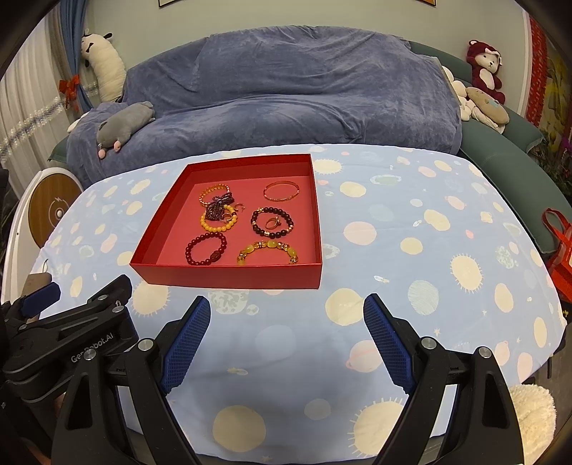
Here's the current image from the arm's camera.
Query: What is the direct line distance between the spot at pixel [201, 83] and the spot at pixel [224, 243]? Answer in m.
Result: 1.298
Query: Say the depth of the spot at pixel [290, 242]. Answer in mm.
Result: 302
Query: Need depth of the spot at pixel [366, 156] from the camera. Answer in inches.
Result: 18.1
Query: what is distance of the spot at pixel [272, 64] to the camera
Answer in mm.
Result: 975
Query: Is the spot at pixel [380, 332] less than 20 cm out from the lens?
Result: yes
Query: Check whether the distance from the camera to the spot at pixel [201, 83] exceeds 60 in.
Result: no
